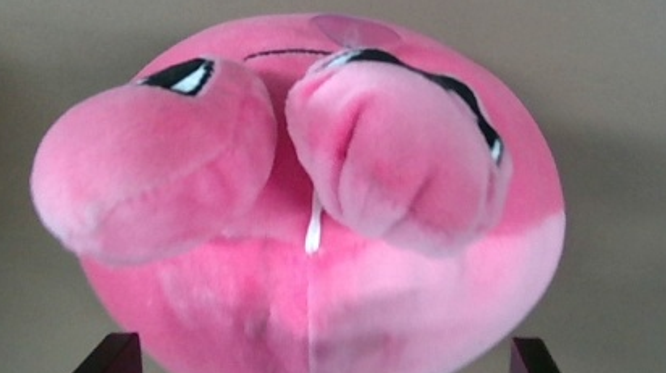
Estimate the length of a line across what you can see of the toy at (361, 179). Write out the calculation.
Physical span ~ 16.5 cm
Edges: (123, 325), (508, 90)
Span in the image = sqrt((508 - 123)**2 + (325 - 90)**2) = 451 px
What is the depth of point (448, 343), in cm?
19.8
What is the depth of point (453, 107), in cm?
13.6
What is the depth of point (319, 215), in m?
0.157
